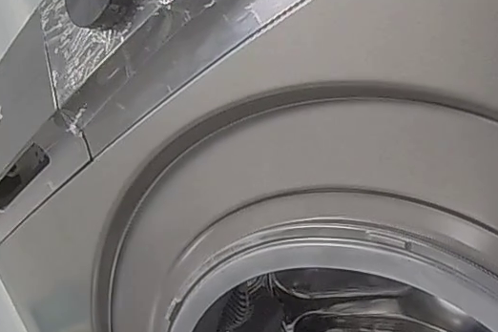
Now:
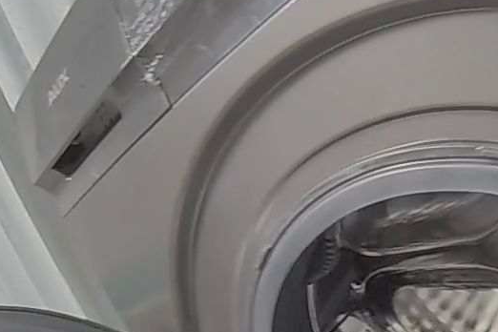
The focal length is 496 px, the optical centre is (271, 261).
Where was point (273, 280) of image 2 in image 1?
[183, 331]
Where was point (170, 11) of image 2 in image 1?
[94, 68]
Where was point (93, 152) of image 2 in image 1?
[23, 189]
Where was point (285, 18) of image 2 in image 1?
[196, 89]
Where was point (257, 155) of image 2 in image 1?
[169, 213]
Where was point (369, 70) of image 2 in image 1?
[272, 146]
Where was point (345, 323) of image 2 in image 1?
out of view
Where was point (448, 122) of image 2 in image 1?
[343, 203]
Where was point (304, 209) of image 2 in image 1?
[210, 270]
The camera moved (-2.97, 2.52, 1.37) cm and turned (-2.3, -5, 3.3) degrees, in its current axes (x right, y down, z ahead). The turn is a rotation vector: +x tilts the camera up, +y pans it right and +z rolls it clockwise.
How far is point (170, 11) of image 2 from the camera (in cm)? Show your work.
Match in image 1: (94, 68)
Lens distortion: too large to triangulate
Estimated depth ≈ 26.1 cm
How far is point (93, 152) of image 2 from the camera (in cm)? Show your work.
Match in image 1: (23, 189)
Lens distortion: too large to triangulate
Estimated depth ≈ 37.6 cm
